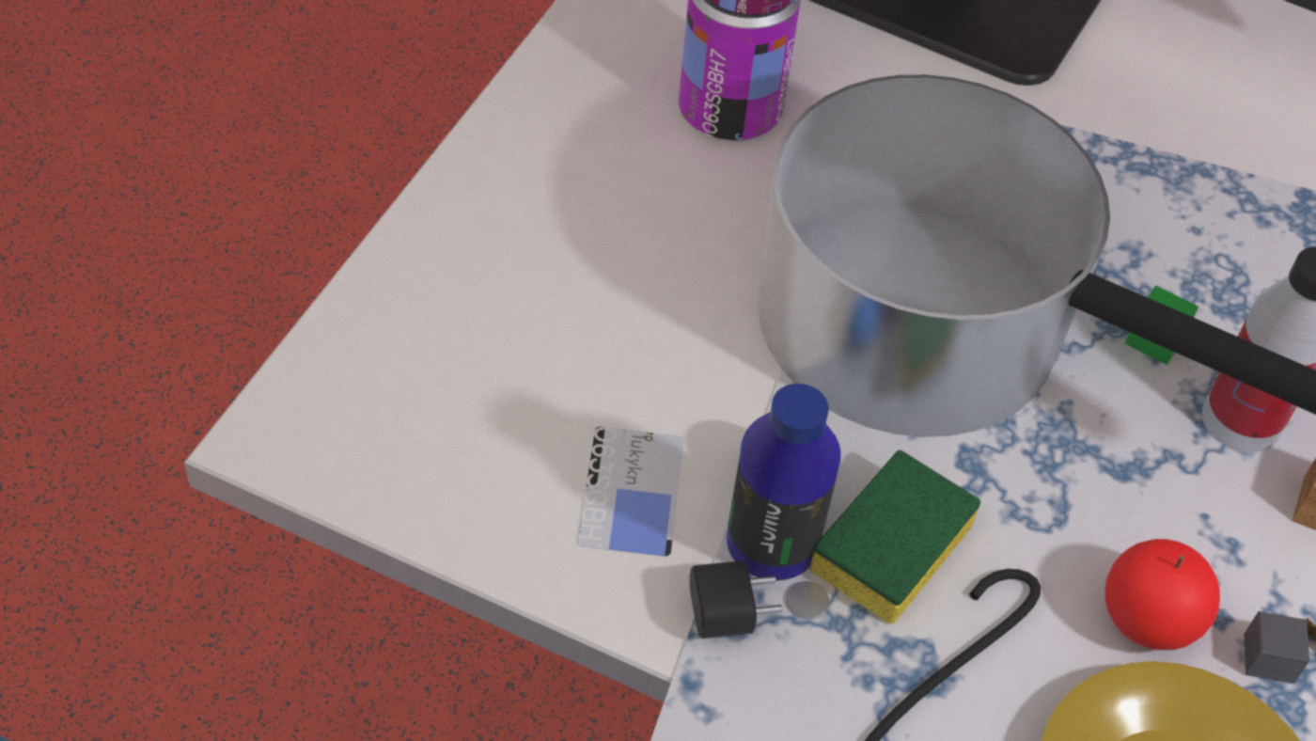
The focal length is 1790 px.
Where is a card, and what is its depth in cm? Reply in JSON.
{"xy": [632, 492], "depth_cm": 104.9}
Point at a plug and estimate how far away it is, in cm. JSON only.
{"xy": [726, 599], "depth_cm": 97.7}
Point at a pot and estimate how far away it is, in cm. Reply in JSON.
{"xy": [952, 243], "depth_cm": 118.3}
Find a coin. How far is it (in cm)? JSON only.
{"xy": [807, 600], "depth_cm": 100.8}
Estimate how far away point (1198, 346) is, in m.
0.98
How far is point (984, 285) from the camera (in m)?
1.16
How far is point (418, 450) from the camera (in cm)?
105.9
